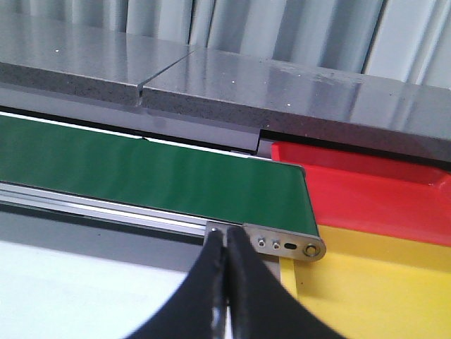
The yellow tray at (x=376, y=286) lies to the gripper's right.
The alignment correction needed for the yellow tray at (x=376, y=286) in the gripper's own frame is 6.3 in right and 7.2 in down.
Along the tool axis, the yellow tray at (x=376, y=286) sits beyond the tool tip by 7.9 in.
